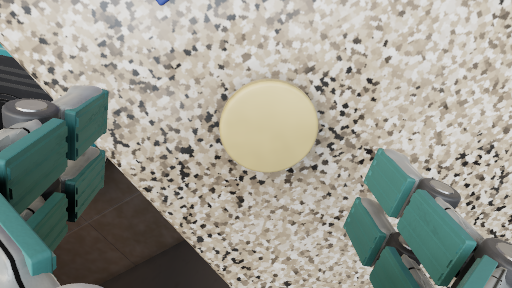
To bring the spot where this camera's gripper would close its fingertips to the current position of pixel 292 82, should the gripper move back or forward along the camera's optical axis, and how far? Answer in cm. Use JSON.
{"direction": "forward", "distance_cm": 7.8}

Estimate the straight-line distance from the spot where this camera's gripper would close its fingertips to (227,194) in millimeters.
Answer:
123

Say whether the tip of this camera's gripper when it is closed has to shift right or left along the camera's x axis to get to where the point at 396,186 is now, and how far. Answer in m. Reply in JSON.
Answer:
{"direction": "right", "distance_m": 0.064}

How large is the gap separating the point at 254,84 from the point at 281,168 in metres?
0.068

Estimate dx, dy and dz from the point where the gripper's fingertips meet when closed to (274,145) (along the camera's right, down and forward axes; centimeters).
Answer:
(2.1, -0.9, 8.5)

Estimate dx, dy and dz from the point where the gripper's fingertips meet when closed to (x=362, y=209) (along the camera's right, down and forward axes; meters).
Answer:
(0.058, 0.021, 0.003)

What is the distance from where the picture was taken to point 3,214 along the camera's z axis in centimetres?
6.0

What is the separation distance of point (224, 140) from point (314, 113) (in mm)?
67

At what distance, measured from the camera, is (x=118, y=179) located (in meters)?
1.241

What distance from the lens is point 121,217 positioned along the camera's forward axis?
4.331ft

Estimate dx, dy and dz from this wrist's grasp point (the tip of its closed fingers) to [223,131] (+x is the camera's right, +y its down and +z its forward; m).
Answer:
(-0.016, -0.019, 0.078)

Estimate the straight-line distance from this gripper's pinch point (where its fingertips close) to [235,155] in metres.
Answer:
0.087

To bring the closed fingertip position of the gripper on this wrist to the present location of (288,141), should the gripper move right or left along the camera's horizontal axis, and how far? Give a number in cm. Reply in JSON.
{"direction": "right", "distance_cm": 3.1}

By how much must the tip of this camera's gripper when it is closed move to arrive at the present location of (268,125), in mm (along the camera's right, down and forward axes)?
(16, -24, 78)

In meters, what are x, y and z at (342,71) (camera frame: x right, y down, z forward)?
(0.061, -0.051, 0.225)

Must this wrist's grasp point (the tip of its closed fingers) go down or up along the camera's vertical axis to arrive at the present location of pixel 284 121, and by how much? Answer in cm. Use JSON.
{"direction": "up", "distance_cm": 2.6}

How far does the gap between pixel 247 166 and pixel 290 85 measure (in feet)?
0.225

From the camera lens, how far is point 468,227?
0.101 meters

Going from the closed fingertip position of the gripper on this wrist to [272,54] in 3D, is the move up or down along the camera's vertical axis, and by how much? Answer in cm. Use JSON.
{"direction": "up", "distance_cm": 7.2}

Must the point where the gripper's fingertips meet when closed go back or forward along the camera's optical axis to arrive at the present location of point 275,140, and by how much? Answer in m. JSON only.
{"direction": "forward", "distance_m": 0.083}
